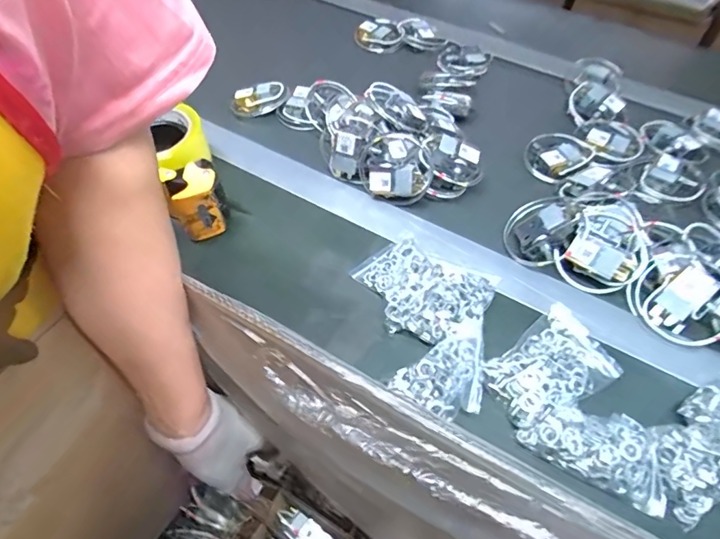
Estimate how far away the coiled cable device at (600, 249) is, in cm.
47.6
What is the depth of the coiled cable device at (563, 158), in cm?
58.4
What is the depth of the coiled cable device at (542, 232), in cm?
48.4
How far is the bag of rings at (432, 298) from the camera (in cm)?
44.5
